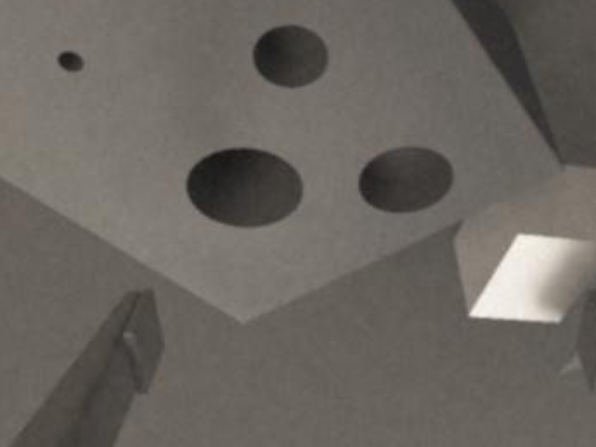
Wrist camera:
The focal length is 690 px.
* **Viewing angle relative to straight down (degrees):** 49°
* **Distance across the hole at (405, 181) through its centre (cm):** 2 cm
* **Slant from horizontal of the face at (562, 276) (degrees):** 0°
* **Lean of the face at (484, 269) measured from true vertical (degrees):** 1°
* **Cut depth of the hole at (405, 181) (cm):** 1 cm
